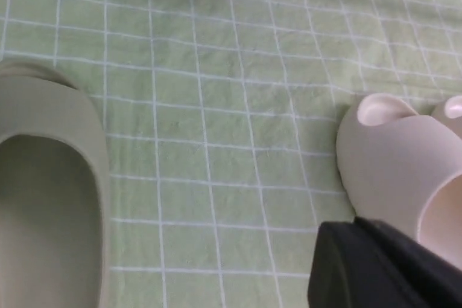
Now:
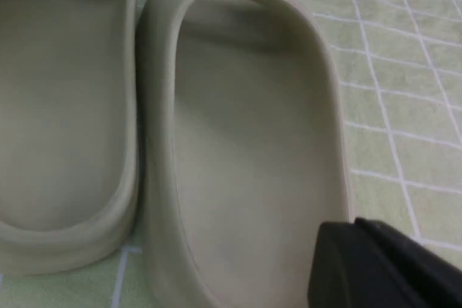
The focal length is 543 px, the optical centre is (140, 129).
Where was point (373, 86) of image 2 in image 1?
[153, 136]
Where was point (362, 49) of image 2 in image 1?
[150, 99]
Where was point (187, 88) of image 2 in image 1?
[3, 186]
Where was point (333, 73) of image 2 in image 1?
[96, 183]
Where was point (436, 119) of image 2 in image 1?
[194, 160]
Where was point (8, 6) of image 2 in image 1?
out of view
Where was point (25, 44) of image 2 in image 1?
out of view
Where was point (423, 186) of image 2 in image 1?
[173, 224]
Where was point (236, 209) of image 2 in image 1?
[35, 285]
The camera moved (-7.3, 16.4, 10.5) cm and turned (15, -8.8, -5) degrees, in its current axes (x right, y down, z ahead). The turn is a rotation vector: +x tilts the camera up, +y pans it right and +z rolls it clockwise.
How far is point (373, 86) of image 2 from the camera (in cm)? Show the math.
Match in image 1: (153, 136)
Lens distortion: small
With the camera's turn undone = (153, 136) rotated by (-15, 8.8, 5) degrees = (233, 288)
Parallax in y = 288 - 86 = 202 px
Pixels from centre = 288 - 129 = 159 px
Depth = (focal length * move down - pixels from centre * move ahead) / parallax = (543 * 16.4 - 159 * 10.5) / 202 = (8905.2 - 1669.5) / 202 = 7235.7 / 202 = 35.8 cm
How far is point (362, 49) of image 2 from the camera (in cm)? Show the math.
Match in image 1: (150, 99)
Lens distortion: small
With the camera's turn undone = (150, 99) rotated by (-15, 8.8, 5) degrees = (232, 248)
Parallax in y = 248 - 49 = 199 px
Pixels from centre = 248 - 129 = 119 px
Depth = (focal length * move down - pixels from centre * move ahead) / parallax = (543 * 16.4 - 119 * 10.5) / 199 = (8905.2 - 1249.5) / 199 = 7655.7 / 199 = 38.5 cm
